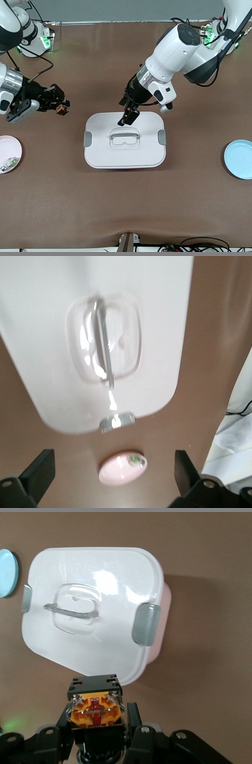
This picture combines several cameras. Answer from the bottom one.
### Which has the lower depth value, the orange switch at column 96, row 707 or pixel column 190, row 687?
Depth-wise, of the orange switch at column 96, row 707 and pixel column 190, row 687, the nearer is the orange switch at column 96, row 707.

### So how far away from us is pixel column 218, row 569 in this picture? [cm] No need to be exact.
The scene depth at pixel column 218, row 569 is 41 cm.

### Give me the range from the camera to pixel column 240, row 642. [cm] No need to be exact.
The scene depth at pixel column 240, row 642 is 39 cm.

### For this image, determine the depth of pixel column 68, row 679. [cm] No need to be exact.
Pixel column 68, row 679 lies at roughly 61 cm from the camera.

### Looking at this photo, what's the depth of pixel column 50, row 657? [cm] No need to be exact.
Measured from the camera, pixel column 50, row 657 is 43 cm away.

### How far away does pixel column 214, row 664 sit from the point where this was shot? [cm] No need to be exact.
Measured from the camera, pixel column 214, row 664 is 41 cm away.

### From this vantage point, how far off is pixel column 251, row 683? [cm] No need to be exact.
In camera coordinates, pixel column 251, row 683 has a depth of 38 cm.

